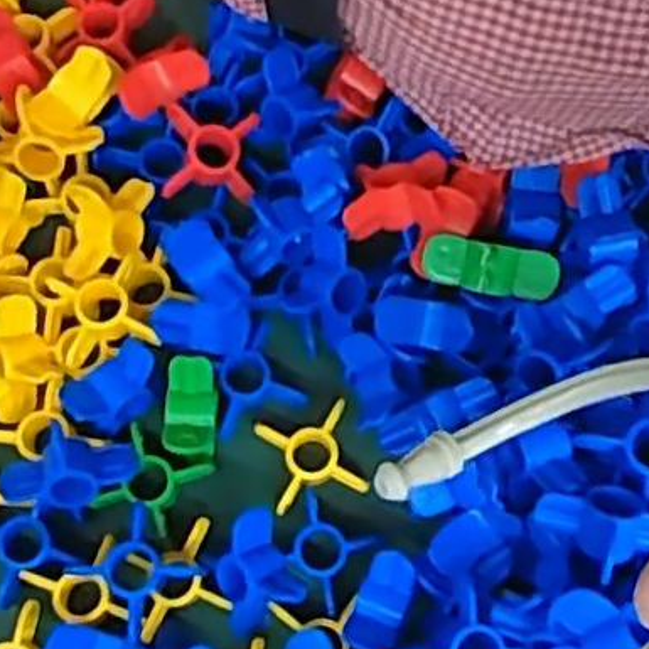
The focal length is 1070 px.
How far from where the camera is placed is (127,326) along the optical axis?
0.452 metres

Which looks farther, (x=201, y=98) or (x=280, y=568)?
(x=201, y=98)

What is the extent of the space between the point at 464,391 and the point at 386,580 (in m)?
0.085

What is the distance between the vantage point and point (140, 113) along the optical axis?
1.624 feet

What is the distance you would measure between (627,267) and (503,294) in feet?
0.172

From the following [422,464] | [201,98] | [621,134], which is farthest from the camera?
[201,98]

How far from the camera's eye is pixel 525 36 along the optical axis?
380 millimetres

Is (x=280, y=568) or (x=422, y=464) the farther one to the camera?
(x=280, y=568)

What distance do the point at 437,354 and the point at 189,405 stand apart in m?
0.108

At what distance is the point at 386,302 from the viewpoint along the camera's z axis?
457mm

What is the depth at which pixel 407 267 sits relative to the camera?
1.546ft

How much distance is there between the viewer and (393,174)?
46.4 cm

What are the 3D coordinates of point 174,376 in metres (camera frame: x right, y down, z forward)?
(-0.063, 0.022, 0.452)

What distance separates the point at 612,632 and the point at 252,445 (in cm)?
17.7

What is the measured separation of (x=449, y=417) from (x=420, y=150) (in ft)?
0.402

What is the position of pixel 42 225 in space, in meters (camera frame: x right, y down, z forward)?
(-0.129, -0.045, 0.499)

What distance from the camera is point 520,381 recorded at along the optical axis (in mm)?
435

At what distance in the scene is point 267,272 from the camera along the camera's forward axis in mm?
477

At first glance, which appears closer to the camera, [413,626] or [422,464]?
[422,464]

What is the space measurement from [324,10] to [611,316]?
0.565 ft

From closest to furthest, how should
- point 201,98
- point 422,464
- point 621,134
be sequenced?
point 422,464 → point 621,134 → point 201,98

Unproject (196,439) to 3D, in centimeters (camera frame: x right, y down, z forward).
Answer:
(-5.3, 4.7, 44.2)

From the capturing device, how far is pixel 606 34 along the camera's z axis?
0.374 metres
